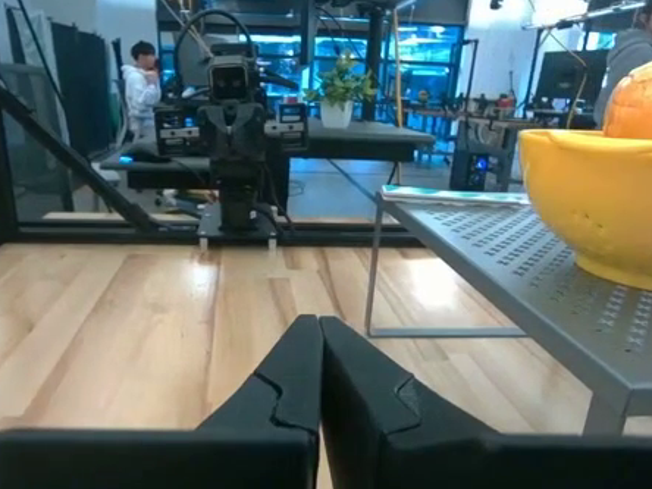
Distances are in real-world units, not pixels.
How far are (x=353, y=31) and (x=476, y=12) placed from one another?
3860 millimetres

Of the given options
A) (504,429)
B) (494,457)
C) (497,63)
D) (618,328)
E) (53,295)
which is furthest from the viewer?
(497,63)

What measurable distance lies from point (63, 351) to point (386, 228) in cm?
57.2

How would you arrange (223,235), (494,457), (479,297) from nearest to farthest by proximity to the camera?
(494,457), (479,297), (223,235)

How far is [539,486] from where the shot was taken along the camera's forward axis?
0.039m

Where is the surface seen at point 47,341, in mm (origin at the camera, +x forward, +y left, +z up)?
(438, 273, -95)

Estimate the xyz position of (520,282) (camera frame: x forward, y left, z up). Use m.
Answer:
(0.259, -0.101, -0.020)

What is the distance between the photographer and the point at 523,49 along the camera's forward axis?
468.6 centimetres

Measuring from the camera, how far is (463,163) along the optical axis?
18.049ft

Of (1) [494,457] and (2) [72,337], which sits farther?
(2) [72,337]

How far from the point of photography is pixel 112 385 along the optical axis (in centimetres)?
38.4

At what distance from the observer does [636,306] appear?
239 mm

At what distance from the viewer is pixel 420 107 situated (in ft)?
16.251

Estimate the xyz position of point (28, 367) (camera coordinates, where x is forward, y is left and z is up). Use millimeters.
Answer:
(394, 264, -110)

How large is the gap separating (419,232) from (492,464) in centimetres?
32.3

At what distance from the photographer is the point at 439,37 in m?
4.755

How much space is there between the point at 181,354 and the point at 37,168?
2.197 ft

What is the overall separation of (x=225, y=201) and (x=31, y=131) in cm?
29.5

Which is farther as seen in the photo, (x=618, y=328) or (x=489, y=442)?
(x=618, y=328)

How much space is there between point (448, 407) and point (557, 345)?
0.162 meters

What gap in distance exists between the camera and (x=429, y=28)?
474.0 cm

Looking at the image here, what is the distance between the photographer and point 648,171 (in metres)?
0.206

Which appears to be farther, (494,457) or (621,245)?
(621,245)
